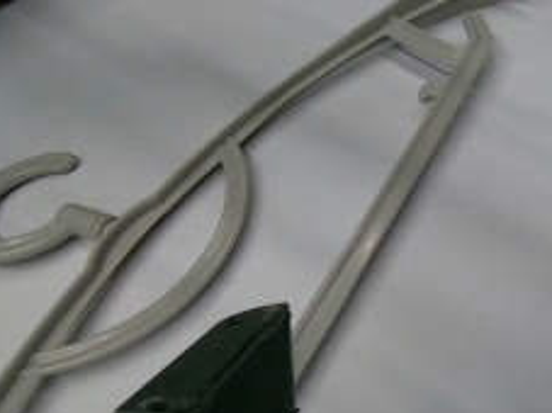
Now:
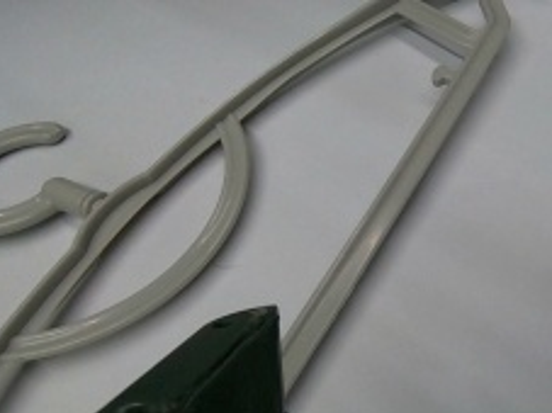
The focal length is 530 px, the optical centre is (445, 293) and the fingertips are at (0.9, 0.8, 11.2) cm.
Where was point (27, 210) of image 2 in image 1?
[44, 235]
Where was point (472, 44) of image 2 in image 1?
[457, 62]
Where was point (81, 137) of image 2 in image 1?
[92, 165]
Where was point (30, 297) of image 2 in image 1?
[48, 315]
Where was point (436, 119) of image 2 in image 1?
[424, 134]
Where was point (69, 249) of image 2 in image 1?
[83, 269]
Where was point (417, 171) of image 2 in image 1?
[407, 181]
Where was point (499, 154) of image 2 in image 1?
[485, 164]
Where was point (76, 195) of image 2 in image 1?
[88, 219]
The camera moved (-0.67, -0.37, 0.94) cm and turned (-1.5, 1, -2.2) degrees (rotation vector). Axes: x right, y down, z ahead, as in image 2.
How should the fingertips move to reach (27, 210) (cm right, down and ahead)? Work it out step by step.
Same point in image 1: (44, 235)
Lens distortion: small
Corrected for the turn = (44, 235) rotated by (1.5, -1, 2.2) degrees = (31, 204)
Shift in y = 204 - 210 = -6 px, too small to triangulate
Estimated depth ~ 20.2 cm
Right of the camera ~ -16.1 cm
Down from the camera ~ -3.2 cm
Offset = (right, down, depth) - fingertips = (-16.1, -3.2, 20.2) - (0.9, 0.8, 11.2) = (-17.0, -4.0, 9.0) cm
Would closing now pinch that exact spot? no
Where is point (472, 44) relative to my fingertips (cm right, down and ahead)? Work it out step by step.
Same point in image 1: (457, 62)
Lens distortion: small
Corrected for the turn = (457, 62) rotated by (1.5, -1, 2.2) degrees = (457, 46)
Shift in x = 457 - 472 = -15 px
Pixels from centre = 457 - 445 = 12 px
Depth = (focal length * move right - pixels from centre * move ahead) / shift = (530 * (-0.67) - 12 * 0.94) / (-15) = (-355.1 - 11.28) / (-15) = -366.38 / (-15) = 24.4 cm
Right of the camera = (x - centre x) * depth / focal length = (472 - 445) * 24.4 / 530 = 1.2 cm
Down from the camera = (y - centre y) * depth / focal length = (44 - 293) * 24.4 / 530 = -11.5 cm
Offset = (right, down, depth) - fingertips = (1.2, -11.5, 24.4) - (0.9, 0.8, 11.2) = (0.3, -12.3, 13.2) cm
Would closing now pinch that exact spot? no
